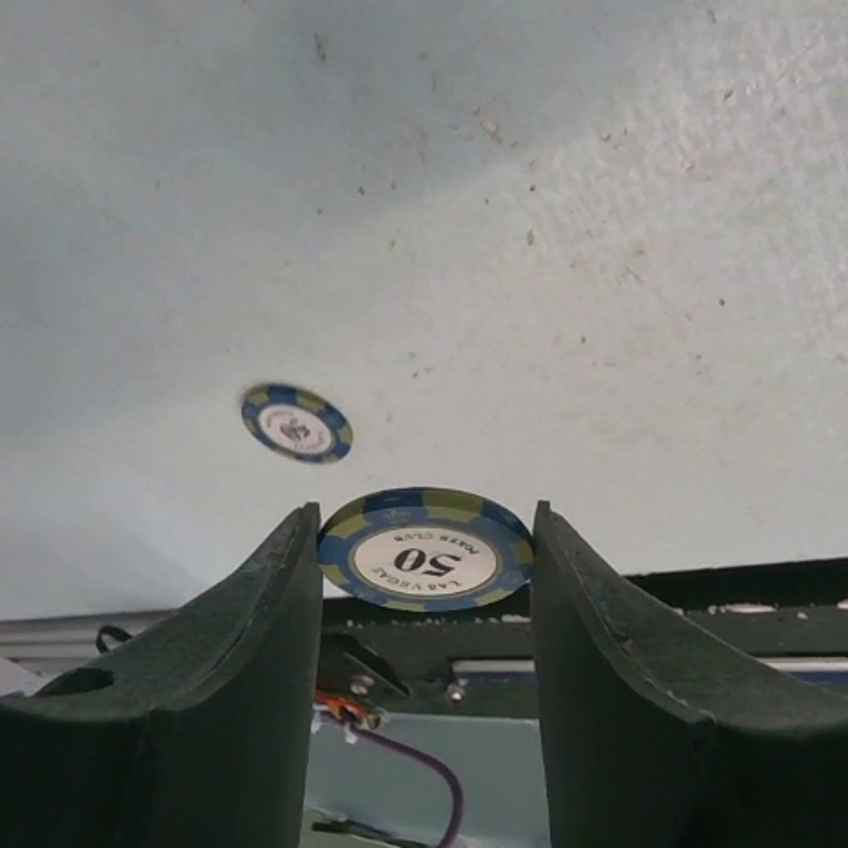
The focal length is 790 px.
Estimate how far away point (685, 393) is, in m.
0.218
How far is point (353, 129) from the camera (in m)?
0.175
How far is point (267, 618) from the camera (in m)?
0.092
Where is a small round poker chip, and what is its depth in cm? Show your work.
Position in the image: (293, 422)
Edge pixels: (243, 402), (351, 445)
Span in pixels = sqrt((351 - 243)^2 + (445 - 402)^2) = 116 px
Real span: about 4.0 cm
Depth = focal length * real span / span in pixels = 790 * 4.0 / 116 = 27.2 cm
